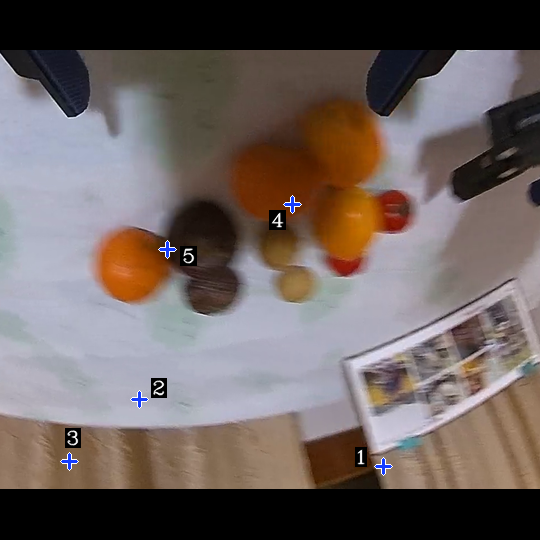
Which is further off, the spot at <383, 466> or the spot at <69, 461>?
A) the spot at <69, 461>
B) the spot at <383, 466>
B
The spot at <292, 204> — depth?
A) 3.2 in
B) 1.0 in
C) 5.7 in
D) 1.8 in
C
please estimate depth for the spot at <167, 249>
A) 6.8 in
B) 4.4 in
A
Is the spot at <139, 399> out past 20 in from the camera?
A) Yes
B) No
B
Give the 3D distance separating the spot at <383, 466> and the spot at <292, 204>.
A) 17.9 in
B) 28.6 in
B
